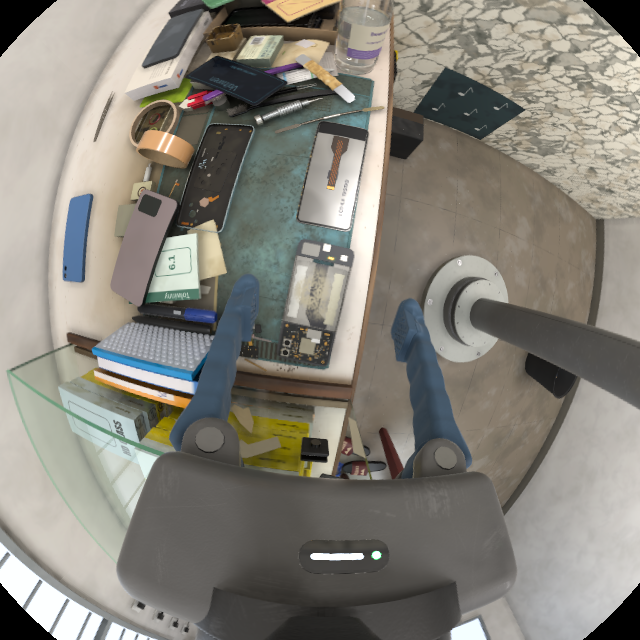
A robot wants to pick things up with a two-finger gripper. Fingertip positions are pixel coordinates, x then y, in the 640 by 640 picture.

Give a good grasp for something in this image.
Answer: [[279, 297], [347, 311]]

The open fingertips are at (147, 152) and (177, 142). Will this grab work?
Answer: No

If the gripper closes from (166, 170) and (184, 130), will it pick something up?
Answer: Yes

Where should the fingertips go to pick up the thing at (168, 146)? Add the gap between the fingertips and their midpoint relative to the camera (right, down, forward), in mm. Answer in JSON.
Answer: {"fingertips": [[154, 163], [170, 132]], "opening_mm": 49, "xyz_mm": [-208, -227, 227]}

